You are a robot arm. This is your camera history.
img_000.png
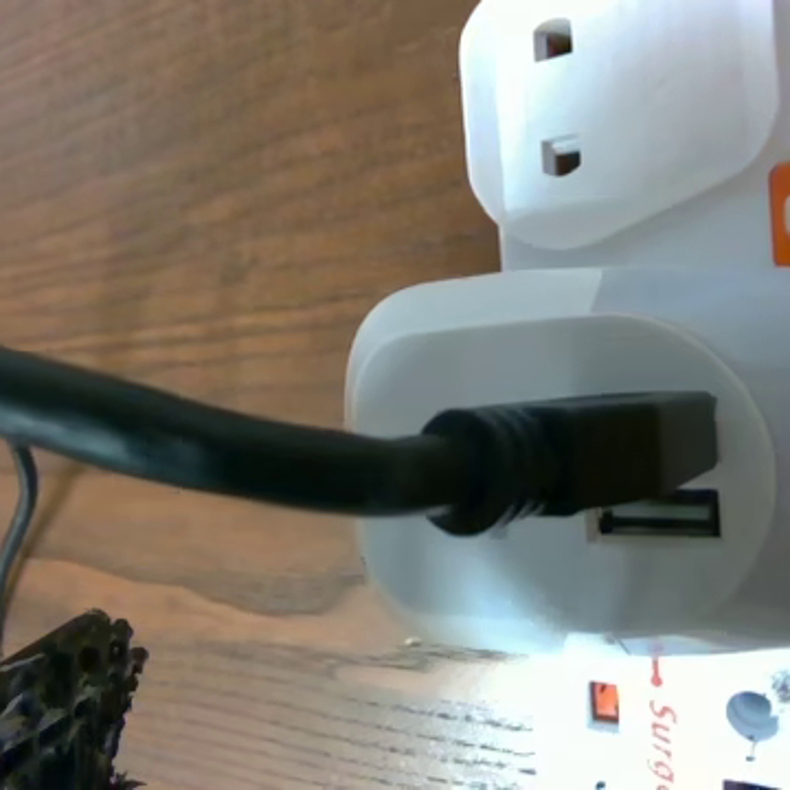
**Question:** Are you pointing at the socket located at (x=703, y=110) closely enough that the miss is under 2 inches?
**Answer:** No.

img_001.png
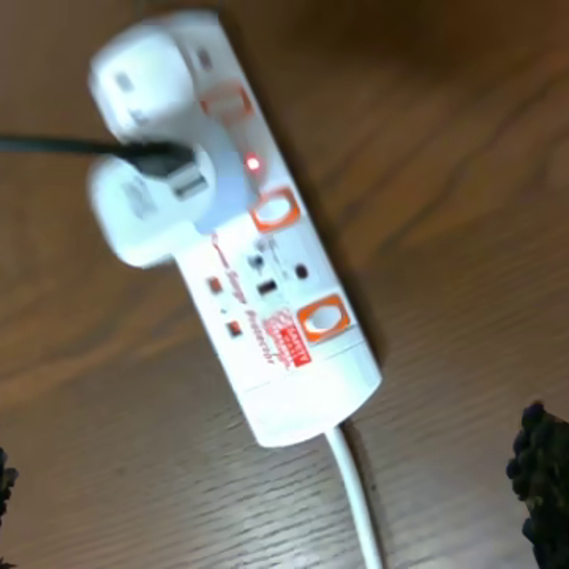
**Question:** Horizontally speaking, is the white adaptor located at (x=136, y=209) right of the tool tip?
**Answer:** No.

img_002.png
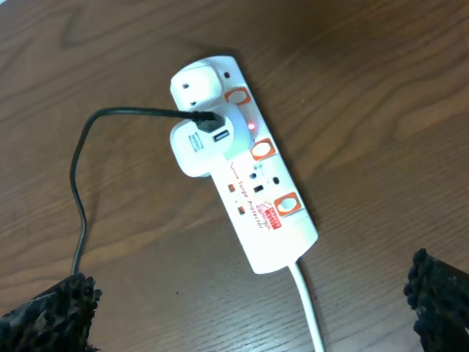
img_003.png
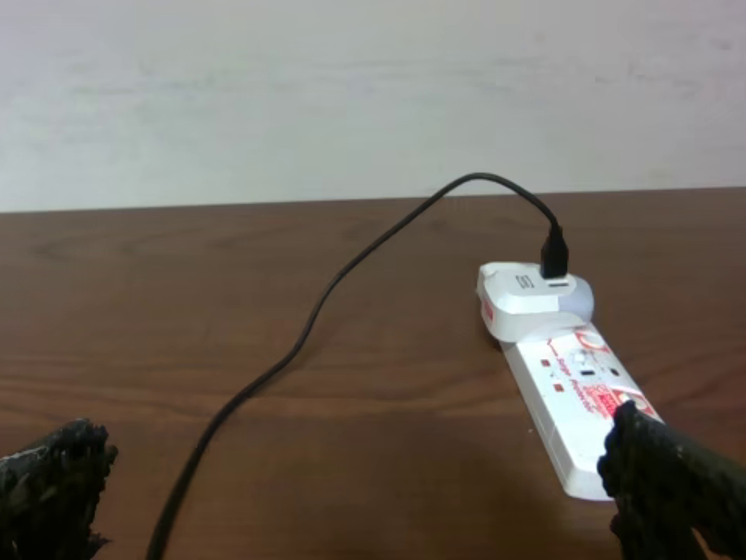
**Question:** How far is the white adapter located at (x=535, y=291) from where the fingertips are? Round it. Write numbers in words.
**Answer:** Ten inches.

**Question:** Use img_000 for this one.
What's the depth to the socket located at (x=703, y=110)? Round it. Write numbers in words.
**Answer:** Four inches.

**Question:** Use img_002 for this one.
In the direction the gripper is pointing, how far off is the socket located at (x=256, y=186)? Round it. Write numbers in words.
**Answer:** Seven inches.

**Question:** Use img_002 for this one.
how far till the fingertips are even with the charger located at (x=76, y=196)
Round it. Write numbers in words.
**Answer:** Nine inches.

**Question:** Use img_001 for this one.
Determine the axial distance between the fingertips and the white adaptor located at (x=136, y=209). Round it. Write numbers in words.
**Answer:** Five inches.

